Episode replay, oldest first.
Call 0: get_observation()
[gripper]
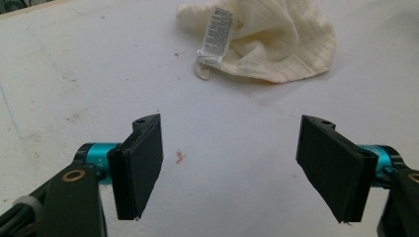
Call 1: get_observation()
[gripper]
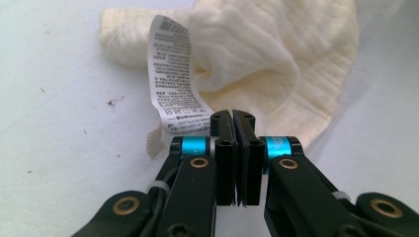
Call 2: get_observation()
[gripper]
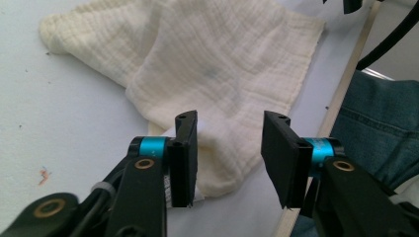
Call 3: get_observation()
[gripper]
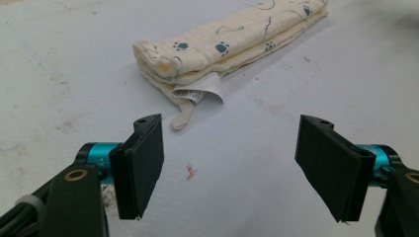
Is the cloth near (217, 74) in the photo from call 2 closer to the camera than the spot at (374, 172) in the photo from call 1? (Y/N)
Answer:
N
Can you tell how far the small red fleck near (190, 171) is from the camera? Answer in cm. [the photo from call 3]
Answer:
around 15.2 centimetres
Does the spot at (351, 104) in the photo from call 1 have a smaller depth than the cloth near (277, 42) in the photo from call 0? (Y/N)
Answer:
Y
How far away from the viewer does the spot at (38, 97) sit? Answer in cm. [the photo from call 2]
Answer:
around 18.7 centimetres
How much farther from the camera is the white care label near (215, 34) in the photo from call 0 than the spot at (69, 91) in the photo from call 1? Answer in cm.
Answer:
5.8 centimetres
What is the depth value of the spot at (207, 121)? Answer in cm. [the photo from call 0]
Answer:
around 19.1 centimetres
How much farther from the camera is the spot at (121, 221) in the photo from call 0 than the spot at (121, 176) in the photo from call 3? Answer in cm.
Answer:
6.9 centimetres
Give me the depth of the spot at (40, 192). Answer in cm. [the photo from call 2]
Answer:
around 14.3 centimetres
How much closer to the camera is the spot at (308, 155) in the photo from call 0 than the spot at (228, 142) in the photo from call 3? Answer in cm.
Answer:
7.4 centimetres
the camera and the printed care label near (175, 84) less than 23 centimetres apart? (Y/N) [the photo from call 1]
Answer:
Y
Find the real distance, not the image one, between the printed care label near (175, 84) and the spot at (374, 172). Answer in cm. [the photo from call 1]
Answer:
around 14.1 centimetres
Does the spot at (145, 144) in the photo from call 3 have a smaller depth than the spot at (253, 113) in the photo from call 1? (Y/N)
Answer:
Y
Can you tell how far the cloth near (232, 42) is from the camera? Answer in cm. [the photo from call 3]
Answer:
around 20.6 centimetres
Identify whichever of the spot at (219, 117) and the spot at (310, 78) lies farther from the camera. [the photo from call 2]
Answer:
the spot at (310, 78)
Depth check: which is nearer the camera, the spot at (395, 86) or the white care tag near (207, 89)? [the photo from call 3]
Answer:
the white care tag near (207, 89)
